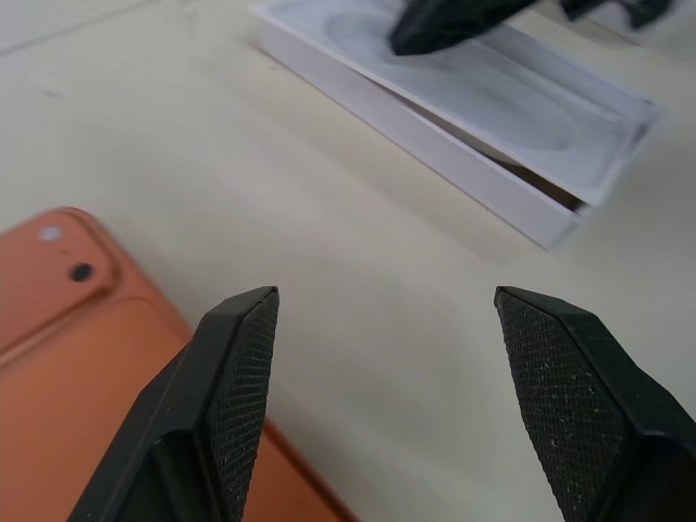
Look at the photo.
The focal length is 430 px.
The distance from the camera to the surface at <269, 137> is 8 inches.
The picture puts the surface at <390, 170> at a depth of 7 inches.
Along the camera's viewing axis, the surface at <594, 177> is 7 inches out.
